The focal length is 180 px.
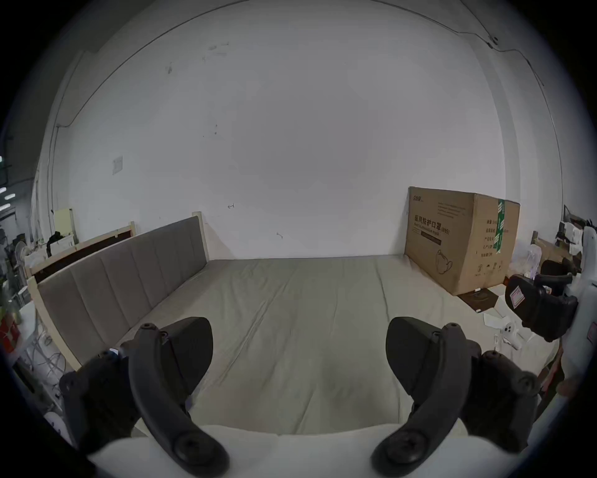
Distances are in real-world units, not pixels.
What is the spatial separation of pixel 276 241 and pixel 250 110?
955 mm

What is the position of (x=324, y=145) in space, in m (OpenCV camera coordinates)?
(0.163, -0.610, 1.035)

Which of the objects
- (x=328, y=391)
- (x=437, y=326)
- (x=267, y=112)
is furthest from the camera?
(x=267, y=112)

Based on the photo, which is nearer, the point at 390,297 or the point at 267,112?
the point at 390,297

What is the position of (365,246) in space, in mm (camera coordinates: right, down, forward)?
(477, 44, 1212)

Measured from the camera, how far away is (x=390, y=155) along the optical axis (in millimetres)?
1021

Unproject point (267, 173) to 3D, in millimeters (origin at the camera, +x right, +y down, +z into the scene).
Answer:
(-206, -439, 1103)

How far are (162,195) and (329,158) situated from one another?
134.9 centimetres

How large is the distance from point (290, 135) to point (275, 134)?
0.328 feet

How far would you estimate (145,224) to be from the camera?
1.24m

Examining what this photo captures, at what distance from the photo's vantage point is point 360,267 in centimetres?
103.1

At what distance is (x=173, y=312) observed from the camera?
64.1 cm

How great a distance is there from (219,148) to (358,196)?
3.340 ft

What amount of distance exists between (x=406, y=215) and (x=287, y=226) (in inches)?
34.32

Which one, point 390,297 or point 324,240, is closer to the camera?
point 390,297

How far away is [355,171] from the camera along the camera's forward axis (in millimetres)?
1071

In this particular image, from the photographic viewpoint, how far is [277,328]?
23.13 inches

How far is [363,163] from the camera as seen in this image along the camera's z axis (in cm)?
105.4

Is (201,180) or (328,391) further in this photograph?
(201,180)

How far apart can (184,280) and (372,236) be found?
50.91 inches

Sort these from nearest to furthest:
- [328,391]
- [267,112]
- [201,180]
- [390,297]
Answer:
1. [328,391]
2. [390,297]
3. [267,112]
4. [201,180]

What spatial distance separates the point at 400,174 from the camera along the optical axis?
41.47 inches

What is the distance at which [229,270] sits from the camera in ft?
3.57
